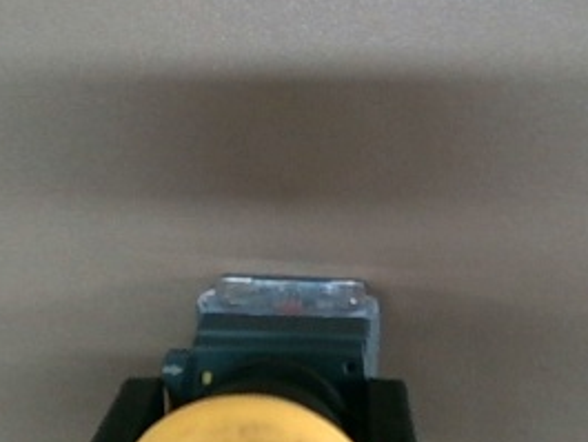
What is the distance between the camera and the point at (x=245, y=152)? 18.9 cm
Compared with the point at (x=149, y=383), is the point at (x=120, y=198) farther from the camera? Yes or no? yes
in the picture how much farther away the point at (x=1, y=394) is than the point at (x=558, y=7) 3.0 cm
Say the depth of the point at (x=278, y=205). 19.2 cm
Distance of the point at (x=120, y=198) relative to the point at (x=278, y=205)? 3.5 cm
